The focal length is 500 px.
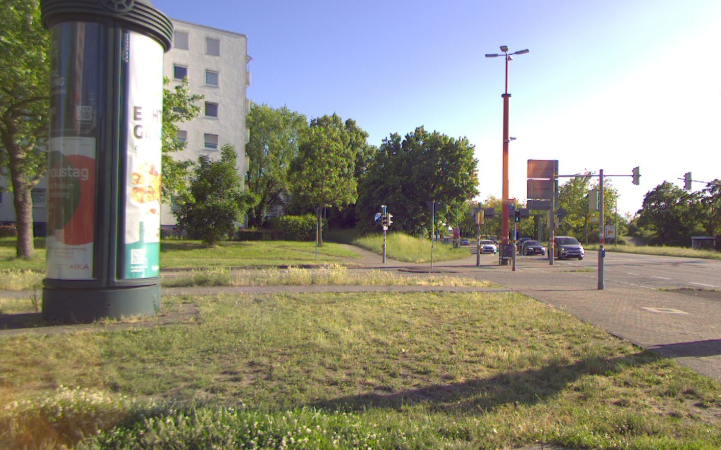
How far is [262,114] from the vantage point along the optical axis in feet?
259

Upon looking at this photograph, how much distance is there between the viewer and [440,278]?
13.8 meters

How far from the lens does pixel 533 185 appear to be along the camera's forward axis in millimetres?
31667

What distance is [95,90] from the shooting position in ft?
23.5

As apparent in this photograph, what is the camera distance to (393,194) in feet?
163

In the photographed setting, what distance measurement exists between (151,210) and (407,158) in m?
47.1

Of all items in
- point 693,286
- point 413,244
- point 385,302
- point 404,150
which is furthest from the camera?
point 404,150

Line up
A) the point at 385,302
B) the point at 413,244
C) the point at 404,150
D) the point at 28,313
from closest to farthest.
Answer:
the point at 28,313
the point at 385,302
the point at 413,244
the point at 404,150

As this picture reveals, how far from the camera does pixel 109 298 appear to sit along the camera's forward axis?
7245mm

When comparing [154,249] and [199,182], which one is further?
[199,182]

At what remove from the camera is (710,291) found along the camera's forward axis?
13.0m

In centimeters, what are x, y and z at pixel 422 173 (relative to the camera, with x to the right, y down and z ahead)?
(668, -527, 5300)

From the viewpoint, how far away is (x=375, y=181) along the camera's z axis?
53792mm

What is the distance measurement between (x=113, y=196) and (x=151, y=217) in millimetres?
662

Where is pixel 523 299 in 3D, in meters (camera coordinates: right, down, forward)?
(3.31, 1.45, 9.92)

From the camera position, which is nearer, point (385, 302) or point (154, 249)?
point (154, 249)

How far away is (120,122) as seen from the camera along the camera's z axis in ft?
24.0

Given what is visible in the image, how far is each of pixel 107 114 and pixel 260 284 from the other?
4.89 m

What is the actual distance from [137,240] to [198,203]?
25549 millimetres

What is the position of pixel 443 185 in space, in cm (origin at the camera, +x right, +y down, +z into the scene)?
(891, -404, 5278)

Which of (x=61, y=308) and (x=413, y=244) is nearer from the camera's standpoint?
(x=61, y=308)

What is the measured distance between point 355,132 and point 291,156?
10.2 metres

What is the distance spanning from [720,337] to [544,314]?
2509 mm
